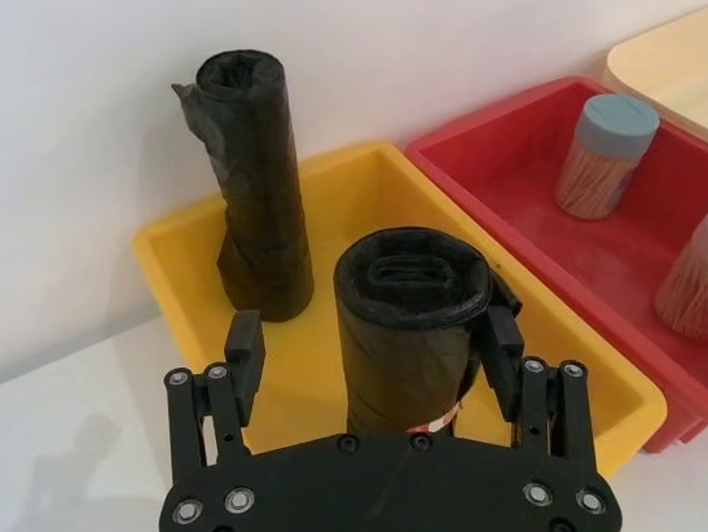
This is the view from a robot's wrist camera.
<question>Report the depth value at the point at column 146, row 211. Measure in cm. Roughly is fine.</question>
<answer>30</answer>
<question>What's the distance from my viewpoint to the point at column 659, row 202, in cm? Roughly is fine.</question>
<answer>38</answer>
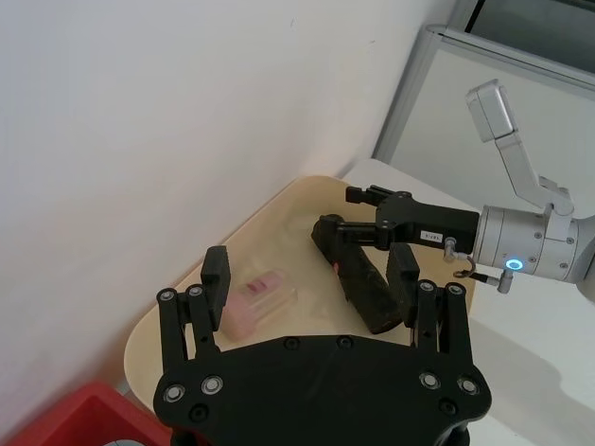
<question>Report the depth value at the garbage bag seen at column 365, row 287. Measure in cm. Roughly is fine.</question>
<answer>42</answer>
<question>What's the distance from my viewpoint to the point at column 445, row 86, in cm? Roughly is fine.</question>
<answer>67</answer>
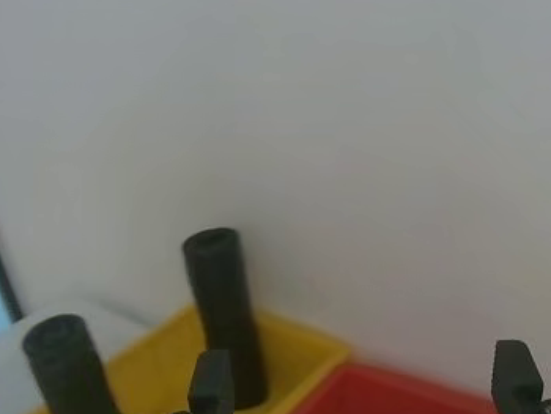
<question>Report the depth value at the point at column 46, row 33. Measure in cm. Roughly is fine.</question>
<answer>62</answer>
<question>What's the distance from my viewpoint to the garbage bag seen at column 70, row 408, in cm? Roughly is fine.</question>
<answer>41</answer>
